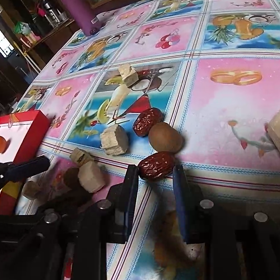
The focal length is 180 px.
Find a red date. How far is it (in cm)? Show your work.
Location: (157, 166)
Opposite edges: (153, 153), (161, 178)
Size in the image = √((161 - 153)² + (178 - 153)²) = 26 px
Real size ≈ 1.8 cm
Depth = focal length × real size / size in the image = 180 × 1.8 / 26 = 12.5 cm
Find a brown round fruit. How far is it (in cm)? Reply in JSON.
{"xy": [165, 141], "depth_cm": 13.3}
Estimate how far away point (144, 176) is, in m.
0.121
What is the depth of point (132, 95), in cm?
20.8
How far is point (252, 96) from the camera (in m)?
0.143
